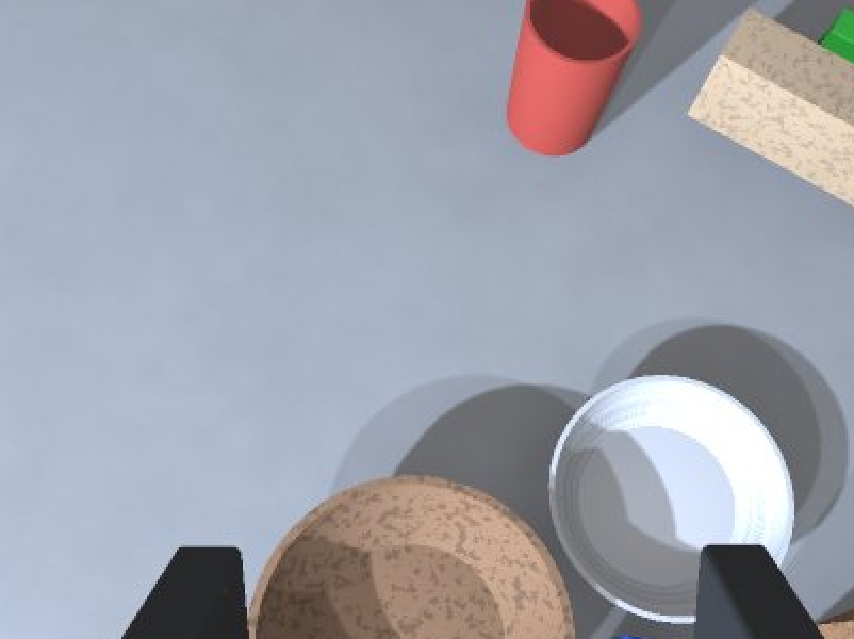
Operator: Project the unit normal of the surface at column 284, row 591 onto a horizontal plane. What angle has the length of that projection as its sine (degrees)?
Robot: 58
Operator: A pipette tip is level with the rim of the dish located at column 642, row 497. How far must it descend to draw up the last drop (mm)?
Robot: 24
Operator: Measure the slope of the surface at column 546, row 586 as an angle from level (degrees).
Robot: 62
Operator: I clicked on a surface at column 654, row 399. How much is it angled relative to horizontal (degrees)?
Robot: 54
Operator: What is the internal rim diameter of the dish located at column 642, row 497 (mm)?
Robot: 113
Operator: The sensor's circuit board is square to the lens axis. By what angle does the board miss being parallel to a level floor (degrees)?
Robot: 22
